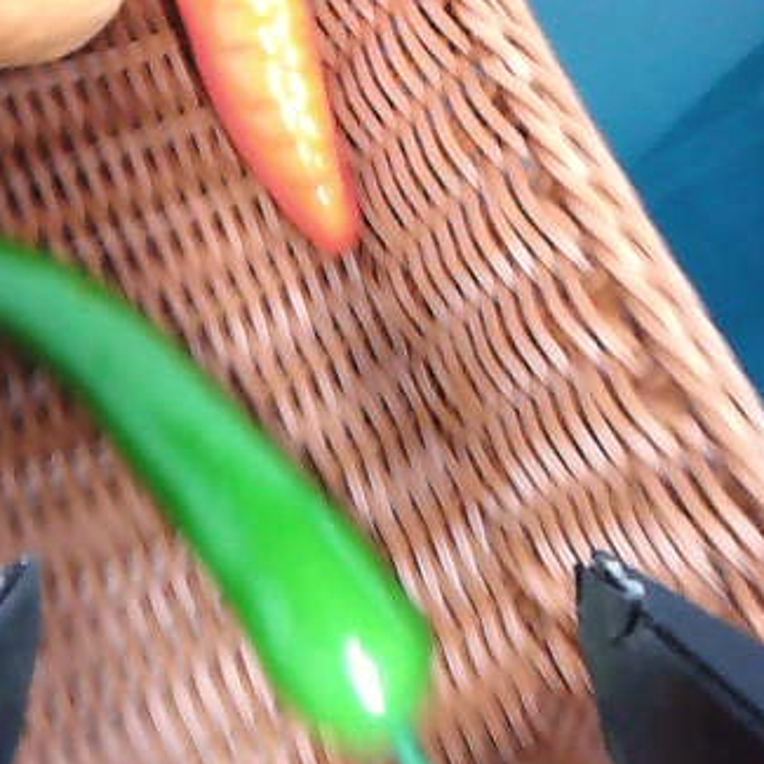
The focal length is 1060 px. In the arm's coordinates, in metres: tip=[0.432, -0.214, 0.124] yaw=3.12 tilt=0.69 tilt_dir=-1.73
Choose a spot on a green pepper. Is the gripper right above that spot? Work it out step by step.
Green pepper: at (177, 433)
Spot straight below the gripper: (275, 639)
Error right in the image: about -0.019 m
Error up in the image: about 0.039 m
Image right, in the arm's axes = (cos(yaw), sin(yaw)) = (cos(3.12), sin(3.12)) = (-1.000, 0.022)
Image up, in the arm's axes = (-sin(yaw), cos(yaw)) = (-0.022, -1.000)
Move = error right * image right + error up * image up = -0.019 * (-1.000, 0.022) + 0.039 * (-0.022, -1.000) = (0.018, -0.039) m
Target = tip + move = (0.432, -0.214) + (0.018, -0.039) = (0.450, -0.253) m
Length of the move = sqrt(0.018^2 + (-0.039)^2) = 0.043 m
Lined up (within 0.02 m)? 0.043 >= 0.02, so no
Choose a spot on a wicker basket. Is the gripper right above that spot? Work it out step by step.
Wicker basket: at (530, 351)
Spot straight below the gripper: (275, 639)
Error right in the image: about 0.052 m
Error up in the image: about 0.058 m
Image right, in the arm's axes = (cos(yaw), sin(yaw)) = (cos(3.12), sin(3.12)) = (-1.000, 0.022)
Image up, in the arm's axes = (-sin(yaw), cos(yaw)) = (-0.022, -1.000)
Move = error right * image right + error up * image up = 0.052 * (-1.000, 0.022) + 0.058 * (-0.022, -1.000) = (-0.053, -0.057) m
Target = tip + move = (0.432, -0.214) + (-0.053, -0.057) = (0.379, -0.271) m
Length of the move = sqrt((-0.053)^2 + (-0.057)^2) = 0.078 m
Lined up (within 0.02 m)? 0.078 >= 0.02, so no
